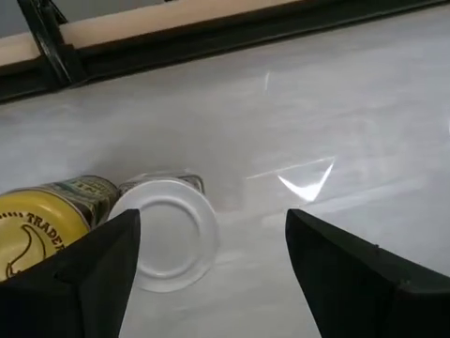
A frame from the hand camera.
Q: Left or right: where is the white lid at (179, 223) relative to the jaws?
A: Left.
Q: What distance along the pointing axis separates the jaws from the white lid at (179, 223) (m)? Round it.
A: Approx. 0.01 m.
